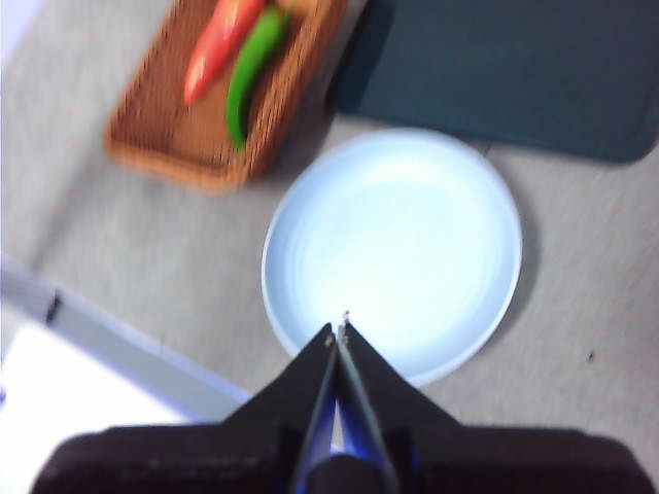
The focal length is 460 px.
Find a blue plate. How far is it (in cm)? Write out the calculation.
Position in the image: (391, 248)
Endpoints: (272, 222), (517, 282)
Span in the image = √((517 - 272)² + (282 - 222)²) = 252 px
Actual span ≈ 20.1 cm
Distance from the camera = focal length × actual span / span in the image = 460 × 20.1 / 252 = 36.7 cm
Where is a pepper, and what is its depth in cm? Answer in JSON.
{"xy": [249, 70], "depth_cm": 45.4}
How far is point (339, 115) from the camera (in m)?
0.43
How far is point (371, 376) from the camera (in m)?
0.10
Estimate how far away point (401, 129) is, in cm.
39.7
